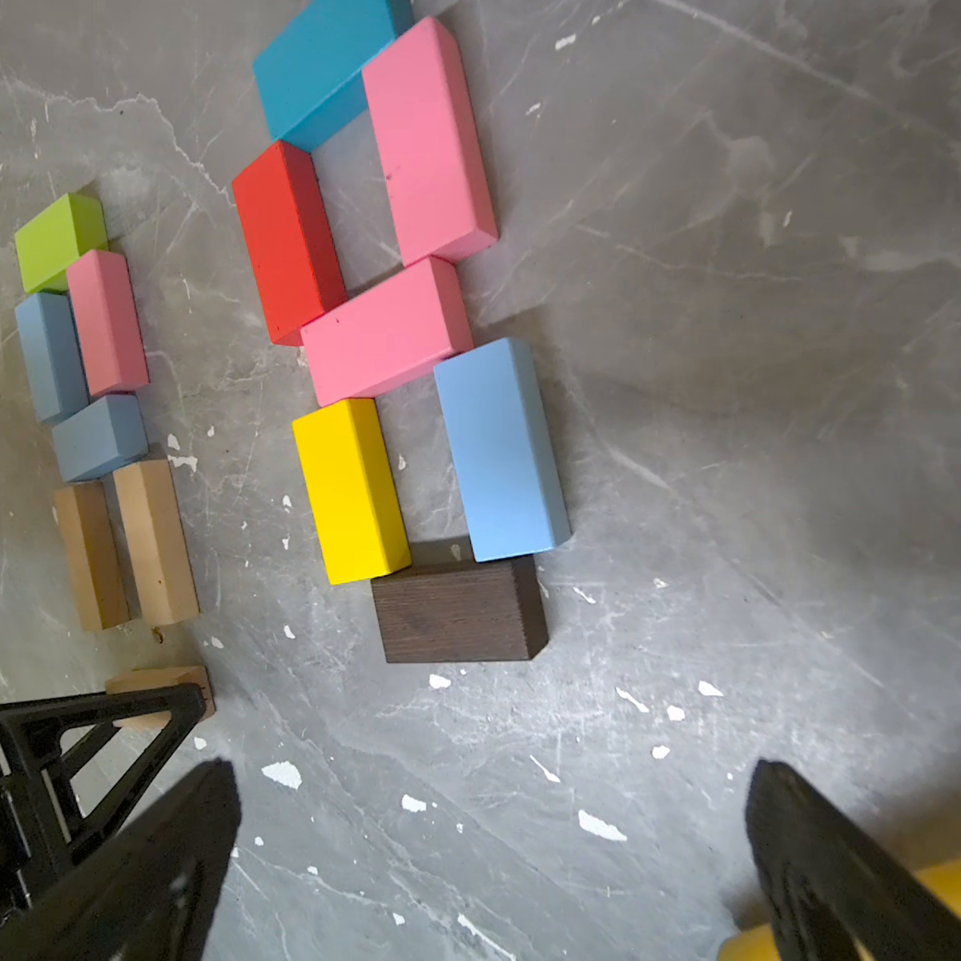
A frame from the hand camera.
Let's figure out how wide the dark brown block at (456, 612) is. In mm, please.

31 mm

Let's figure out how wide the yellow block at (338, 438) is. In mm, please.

33 mm

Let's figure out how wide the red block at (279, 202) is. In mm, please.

32 mm

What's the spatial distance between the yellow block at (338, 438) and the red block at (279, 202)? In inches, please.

3.2 in

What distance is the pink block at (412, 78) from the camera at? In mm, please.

163 mm

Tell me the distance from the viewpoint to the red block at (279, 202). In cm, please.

19.3 cm

